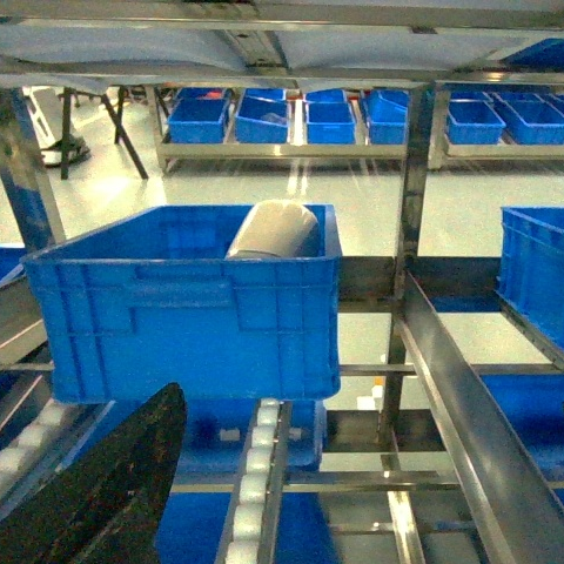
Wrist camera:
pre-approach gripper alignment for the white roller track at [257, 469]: left by 3 inches / down by 12 inches
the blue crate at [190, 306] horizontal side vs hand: left
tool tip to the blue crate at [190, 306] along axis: 13 inches
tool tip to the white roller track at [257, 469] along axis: 9 inches
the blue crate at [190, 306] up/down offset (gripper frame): down by 7 inches
